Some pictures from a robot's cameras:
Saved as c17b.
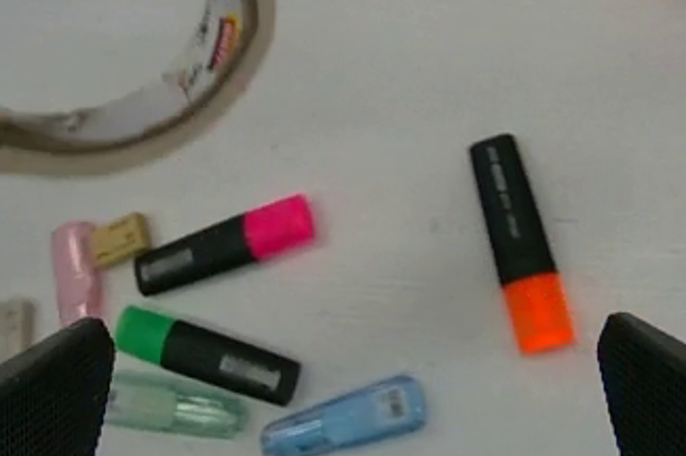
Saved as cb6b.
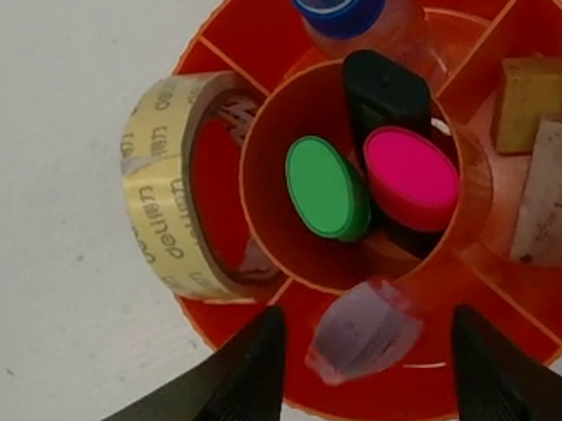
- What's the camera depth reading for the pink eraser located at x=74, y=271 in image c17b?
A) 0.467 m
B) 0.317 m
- A)
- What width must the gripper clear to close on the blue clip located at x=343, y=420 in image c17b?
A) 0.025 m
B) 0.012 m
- A)
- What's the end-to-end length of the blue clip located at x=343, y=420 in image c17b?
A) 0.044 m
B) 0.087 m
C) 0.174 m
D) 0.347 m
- B)
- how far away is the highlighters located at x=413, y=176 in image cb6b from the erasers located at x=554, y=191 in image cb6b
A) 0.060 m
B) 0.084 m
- B)
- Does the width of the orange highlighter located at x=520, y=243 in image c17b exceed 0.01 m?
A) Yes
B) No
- A)
